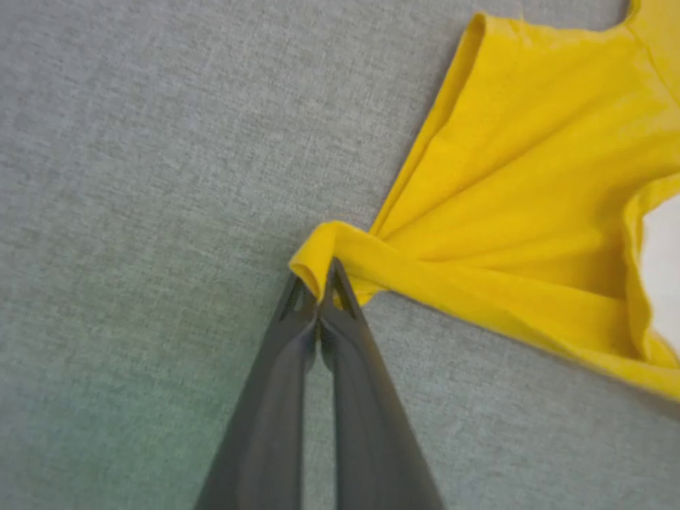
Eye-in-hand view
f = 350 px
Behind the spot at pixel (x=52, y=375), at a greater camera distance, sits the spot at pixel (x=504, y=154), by 3.5 cm.
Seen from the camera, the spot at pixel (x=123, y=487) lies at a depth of 8.8 cm.
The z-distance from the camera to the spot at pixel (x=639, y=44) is 13.3 cm.
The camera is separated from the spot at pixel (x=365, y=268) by 10.2 cm.
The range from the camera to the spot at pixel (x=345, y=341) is 7.5 cm.
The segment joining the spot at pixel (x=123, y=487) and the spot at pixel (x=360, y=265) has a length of 9.0 cm.
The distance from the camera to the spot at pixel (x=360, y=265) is 10.2 cm.
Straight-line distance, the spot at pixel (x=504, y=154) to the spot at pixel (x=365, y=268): 6.3 cm.
